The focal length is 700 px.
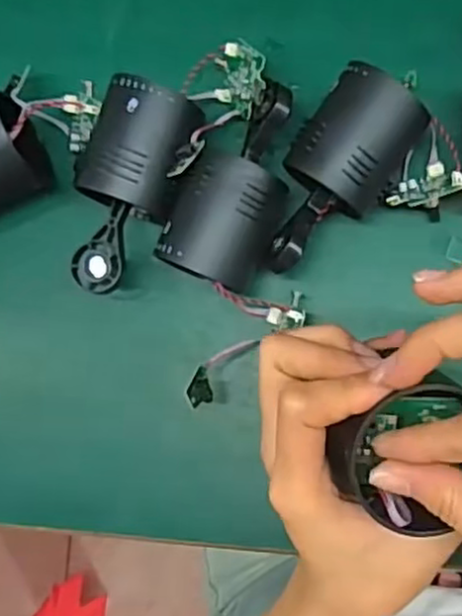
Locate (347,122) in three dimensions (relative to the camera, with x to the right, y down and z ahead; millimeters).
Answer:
(61, -96, 364)

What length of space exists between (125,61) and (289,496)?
0.327 m

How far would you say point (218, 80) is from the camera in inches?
17.24

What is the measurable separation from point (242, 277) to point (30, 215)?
15.2 centimetres

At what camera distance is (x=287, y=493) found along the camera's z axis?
0.241 m

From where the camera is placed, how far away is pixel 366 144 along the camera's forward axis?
36.2 cm

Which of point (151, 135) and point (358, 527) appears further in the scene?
point (151, 135)

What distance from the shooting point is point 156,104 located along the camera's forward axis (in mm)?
389

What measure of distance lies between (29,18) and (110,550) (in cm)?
94.1

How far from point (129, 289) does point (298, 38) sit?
0.185 metres

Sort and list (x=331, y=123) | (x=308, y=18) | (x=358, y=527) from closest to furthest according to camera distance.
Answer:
(x=358, y=527), (x=331, y=123), (x=308, y=18)

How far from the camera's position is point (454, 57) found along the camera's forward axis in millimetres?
411

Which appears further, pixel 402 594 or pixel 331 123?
pixel 331 123

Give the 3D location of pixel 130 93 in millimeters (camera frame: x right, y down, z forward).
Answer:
(-51, -113, 390)

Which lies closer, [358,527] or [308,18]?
[358,527]

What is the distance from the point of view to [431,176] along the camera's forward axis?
39.8 centimetres

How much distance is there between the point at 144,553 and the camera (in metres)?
1.176

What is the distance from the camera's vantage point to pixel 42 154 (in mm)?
459

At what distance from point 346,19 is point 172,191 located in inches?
6.07

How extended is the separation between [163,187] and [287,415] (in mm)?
202

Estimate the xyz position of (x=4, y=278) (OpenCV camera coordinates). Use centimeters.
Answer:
(-14.0, -1.7, 46.5)

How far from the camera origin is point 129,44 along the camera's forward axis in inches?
18.27

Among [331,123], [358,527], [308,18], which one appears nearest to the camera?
[358,527]
